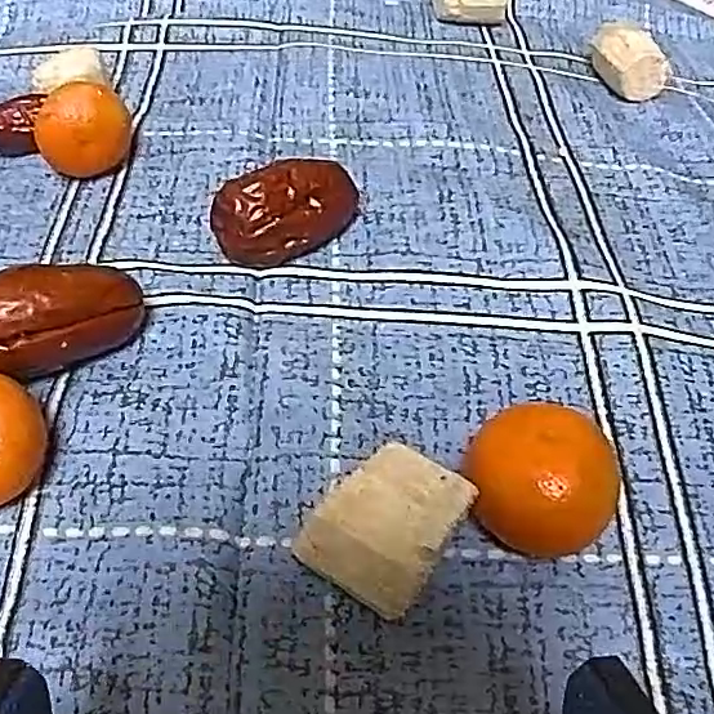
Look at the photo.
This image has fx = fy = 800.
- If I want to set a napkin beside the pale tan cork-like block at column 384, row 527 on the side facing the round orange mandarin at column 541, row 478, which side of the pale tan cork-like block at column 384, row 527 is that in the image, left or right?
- right
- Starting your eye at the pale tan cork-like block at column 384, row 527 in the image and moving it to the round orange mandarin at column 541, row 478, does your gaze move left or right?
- right
